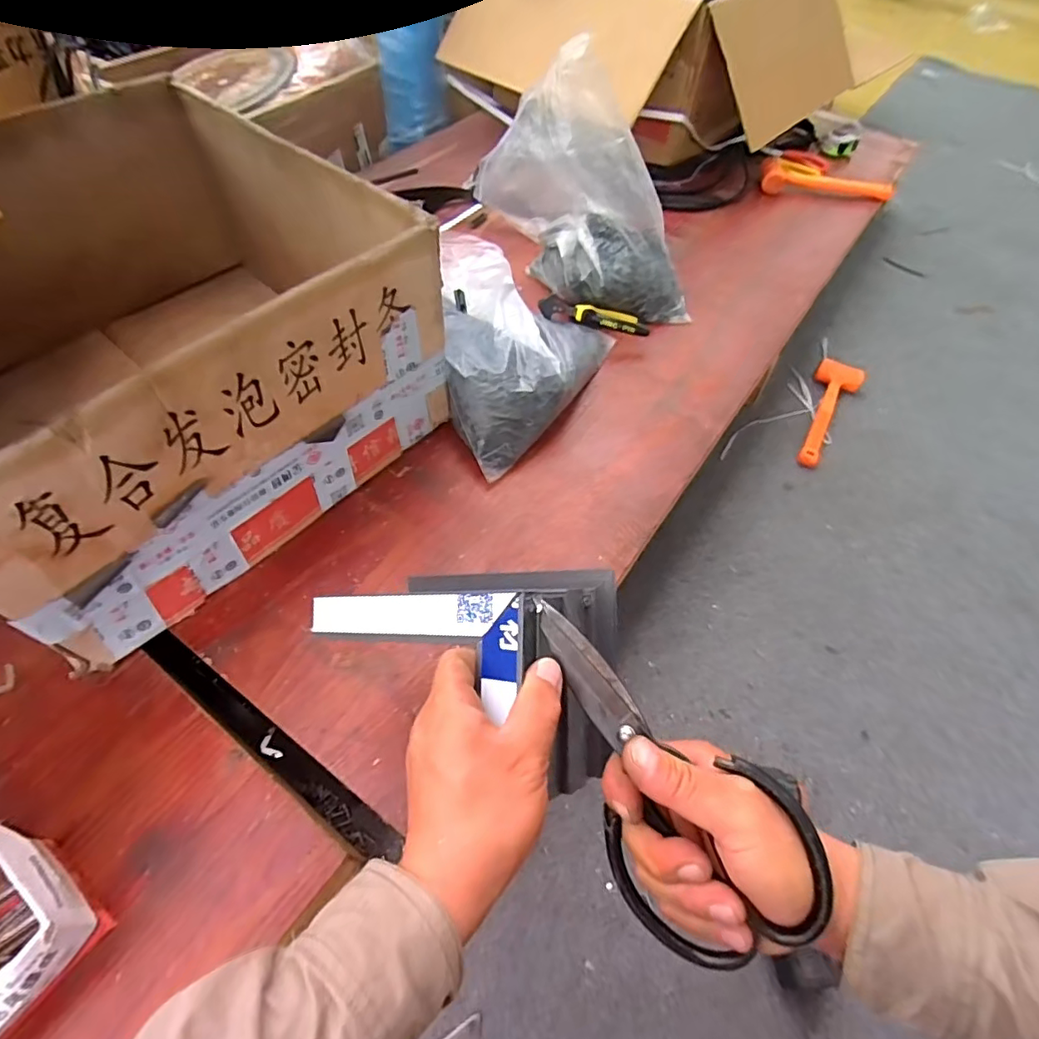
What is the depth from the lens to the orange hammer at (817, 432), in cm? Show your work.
Edges: (854, 366), (798, 465)
Actual size across the view: about 20.6 cm
Size in pixels = sqrt((854 - 798)^2 + (465 - 366)^2) = 114 px
Focal length: about 560 px
Distance from the camera = focal length * actual size / size in pixels = 560 * 20.6 / 114 = 101.2 cm
